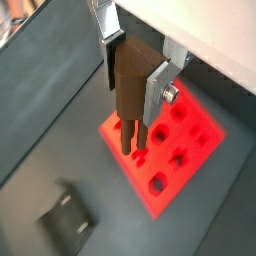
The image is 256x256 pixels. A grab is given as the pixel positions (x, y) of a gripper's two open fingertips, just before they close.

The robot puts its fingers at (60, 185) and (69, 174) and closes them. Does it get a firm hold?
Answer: No

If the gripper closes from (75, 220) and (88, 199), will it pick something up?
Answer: Yes

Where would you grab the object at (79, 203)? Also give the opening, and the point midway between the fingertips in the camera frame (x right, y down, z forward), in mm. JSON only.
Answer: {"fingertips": [[72, 205], [81, 193]], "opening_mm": 33, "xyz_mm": [-128, 144, 414]}

